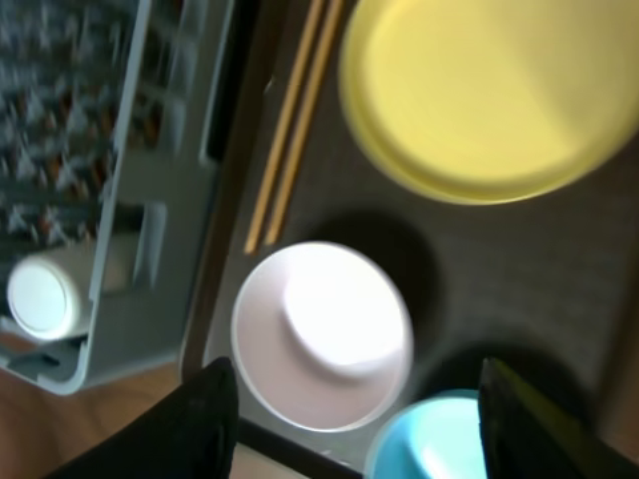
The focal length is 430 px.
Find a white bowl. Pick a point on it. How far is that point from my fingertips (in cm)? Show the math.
Where the fingertips would meet: pixel (352, 396), depth ≈ 9.5 cm
White bowl: pixel (320, 334), depth ≈ 31.6 cm
Ahead = object depth − fingertip depth = 31.6 − 9.5 = 22.1 cm
Right of the fingertips ≈ -2.4 cm
Down from the fingertips ≈ 3.6 cm
Total distance = √(ahead² + right² + down²) = √(22.1² + (-2.4)² + 3.6²) = 22.5 cm
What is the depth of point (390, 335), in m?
0.299
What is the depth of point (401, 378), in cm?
26.9
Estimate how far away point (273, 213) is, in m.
0.328
